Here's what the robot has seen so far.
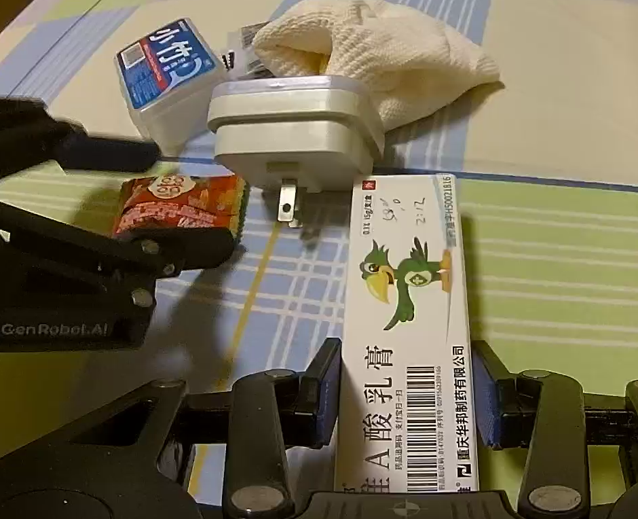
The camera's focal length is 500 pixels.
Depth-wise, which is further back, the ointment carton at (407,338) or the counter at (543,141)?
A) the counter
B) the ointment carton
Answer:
A)
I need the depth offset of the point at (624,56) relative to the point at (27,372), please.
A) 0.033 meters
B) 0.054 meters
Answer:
A)
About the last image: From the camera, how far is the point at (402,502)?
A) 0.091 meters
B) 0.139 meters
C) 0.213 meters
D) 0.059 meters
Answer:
D)
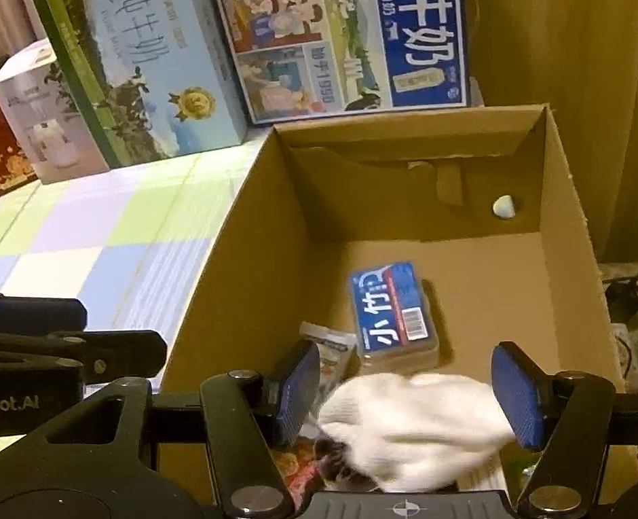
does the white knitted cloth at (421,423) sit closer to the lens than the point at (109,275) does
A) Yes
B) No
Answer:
A)
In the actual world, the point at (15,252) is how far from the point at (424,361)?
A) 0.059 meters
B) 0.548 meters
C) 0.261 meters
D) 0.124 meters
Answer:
B)
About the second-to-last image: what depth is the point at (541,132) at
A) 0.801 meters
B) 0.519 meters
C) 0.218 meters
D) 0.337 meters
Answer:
C)
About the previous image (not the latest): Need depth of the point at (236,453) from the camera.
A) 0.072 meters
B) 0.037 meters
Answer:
A)
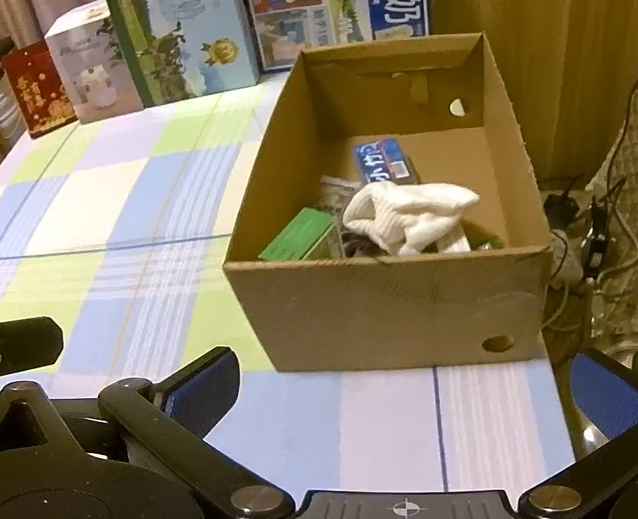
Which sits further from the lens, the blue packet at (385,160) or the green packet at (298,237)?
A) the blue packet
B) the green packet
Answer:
A)
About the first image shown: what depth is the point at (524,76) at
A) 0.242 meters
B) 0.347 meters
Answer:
A)
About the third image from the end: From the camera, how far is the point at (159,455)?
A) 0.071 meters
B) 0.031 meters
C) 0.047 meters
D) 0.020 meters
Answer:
A)
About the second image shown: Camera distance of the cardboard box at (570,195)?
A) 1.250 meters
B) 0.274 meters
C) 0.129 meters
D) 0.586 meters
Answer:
B)
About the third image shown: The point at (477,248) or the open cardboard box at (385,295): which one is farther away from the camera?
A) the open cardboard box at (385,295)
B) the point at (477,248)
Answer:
B)
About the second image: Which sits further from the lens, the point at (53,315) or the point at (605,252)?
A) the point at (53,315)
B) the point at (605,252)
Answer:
B)
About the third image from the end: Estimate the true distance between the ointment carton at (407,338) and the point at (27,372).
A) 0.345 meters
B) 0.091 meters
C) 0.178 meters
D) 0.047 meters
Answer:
C)
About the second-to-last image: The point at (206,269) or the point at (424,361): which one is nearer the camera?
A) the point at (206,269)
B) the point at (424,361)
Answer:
A)
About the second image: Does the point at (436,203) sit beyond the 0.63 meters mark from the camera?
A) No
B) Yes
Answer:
A)
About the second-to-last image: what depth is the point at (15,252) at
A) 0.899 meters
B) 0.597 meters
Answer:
B)
